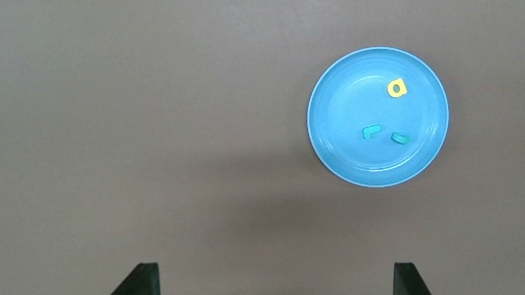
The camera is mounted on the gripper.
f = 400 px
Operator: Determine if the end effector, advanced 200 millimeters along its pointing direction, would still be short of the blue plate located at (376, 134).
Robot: yes
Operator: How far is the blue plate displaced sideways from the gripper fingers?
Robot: right: 115 millimeters
